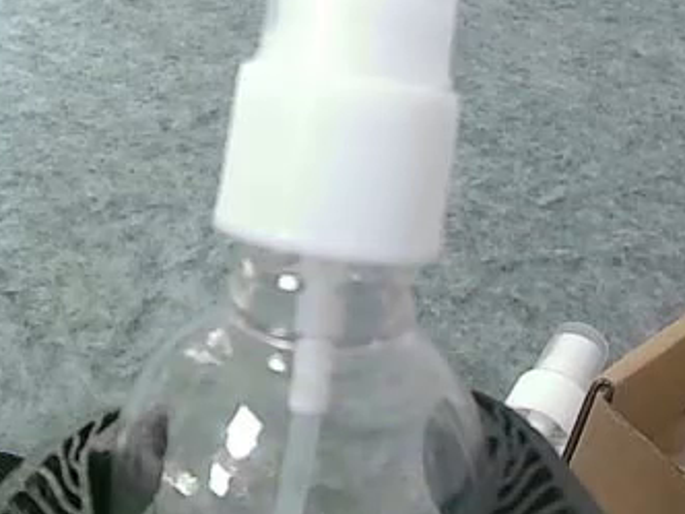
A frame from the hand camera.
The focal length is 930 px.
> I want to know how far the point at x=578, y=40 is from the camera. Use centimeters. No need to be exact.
53 cm.
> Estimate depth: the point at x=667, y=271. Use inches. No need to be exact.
16 in.
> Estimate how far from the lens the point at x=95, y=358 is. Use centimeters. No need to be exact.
34 cm.
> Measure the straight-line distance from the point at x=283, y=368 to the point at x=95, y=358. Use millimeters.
246 mm.
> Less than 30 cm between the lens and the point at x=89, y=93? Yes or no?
No.
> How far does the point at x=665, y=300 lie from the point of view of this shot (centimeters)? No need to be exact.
39 cm.
